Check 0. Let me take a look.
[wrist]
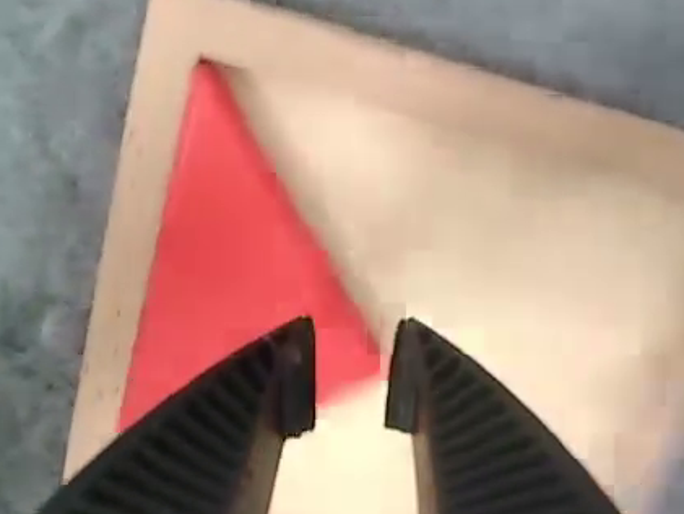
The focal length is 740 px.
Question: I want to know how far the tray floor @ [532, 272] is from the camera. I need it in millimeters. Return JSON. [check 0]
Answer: {"value_mm": 140}

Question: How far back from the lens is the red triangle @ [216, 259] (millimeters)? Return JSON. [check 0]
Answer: {"value_mm": 144}

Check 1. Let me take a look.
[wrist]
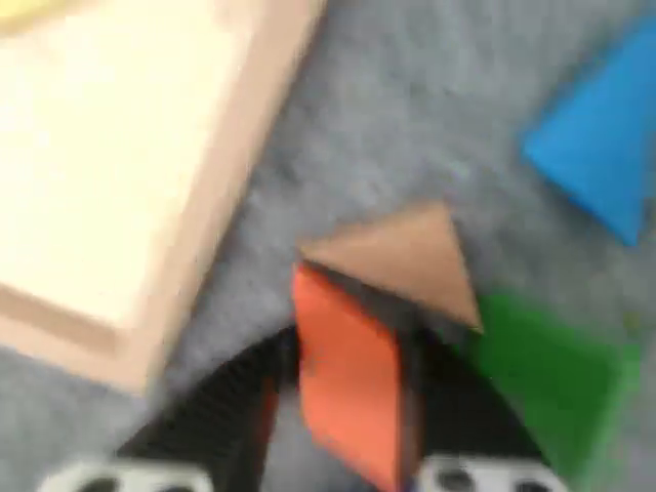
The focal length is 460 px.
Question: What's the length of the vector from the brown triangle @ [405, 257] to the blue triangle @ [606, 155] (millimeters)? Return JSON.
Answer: {"value_mm": 43}

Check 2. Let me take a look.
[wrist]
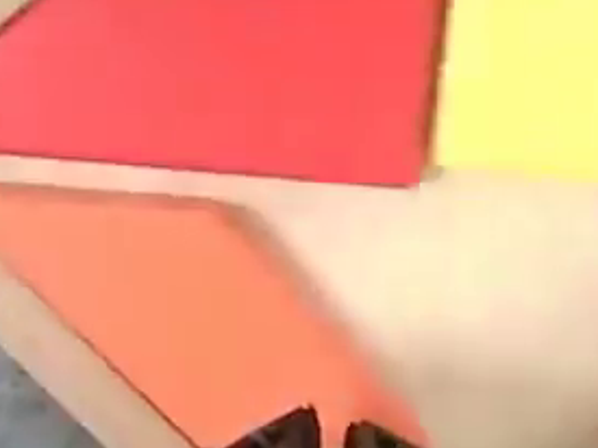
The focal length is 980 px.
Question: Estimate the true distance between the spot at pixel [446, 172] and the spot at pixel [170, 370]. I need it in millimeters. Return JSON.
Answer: {"value_mm": 49}

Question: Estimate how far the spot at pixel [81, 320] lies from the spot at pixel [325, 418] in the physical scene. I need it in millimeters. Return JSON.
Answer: {"value_mm": 38}

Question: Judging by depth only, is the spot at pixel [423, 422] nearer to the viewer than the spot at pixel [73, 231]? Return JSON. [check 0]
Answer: {"value": true}

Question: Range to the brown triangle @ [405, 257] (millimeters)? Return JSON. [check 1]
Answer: {"value_mm": 102}

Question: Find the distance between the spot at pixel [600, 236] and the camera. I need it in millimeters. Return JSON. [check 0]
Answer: {"value_mm": 136}

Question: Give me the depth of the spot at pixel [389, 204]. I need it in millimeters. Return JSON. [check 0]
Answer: {"value_mm": 137}

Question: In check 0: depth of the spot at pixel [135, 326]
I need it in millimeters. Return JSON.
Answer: {"value_mm": 150}

